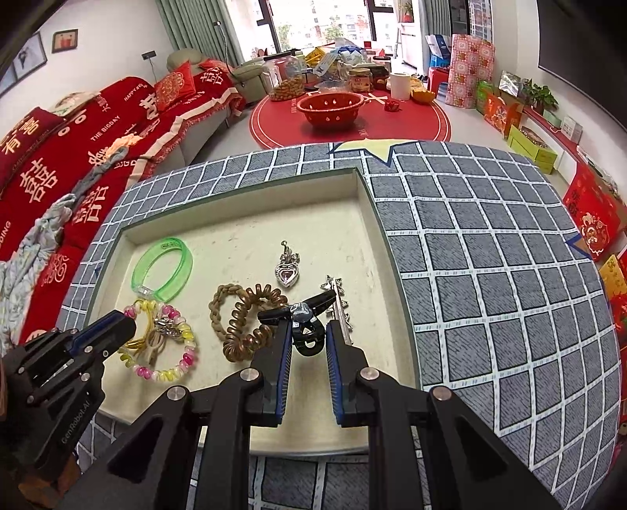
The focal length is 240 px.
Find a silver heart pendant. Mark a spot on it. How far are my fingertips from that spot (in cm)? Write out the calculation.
Where the fingertips would meet: pixel (309, 334), depth ≈ 12.9 cm
Silver heart pendant: pixel (287, 271), depth ≈ 18.5 cm
Ahead = object depth - fingertip depth = 18.5 - 12.9 = 5.6 cm
Right of the fingertips ≈ -1.6 cm
Down from the fingertips ≈ -3.4 cm
Straight-line distance = √(ahead² + right² + down²) = √(5.6² + (-1.6)² + (-3.4)²) = 6.7 cm
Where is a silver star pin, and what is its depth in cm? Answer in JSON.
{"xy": [341, 310], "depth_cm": 16.1}
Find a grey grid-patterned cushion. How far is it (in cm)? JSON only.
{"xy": [490, 275], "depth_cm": 15.6}
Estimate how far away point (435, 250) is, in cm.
17.9
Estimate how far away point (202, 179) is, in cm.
31.6
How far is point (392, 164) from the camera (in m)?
0.251
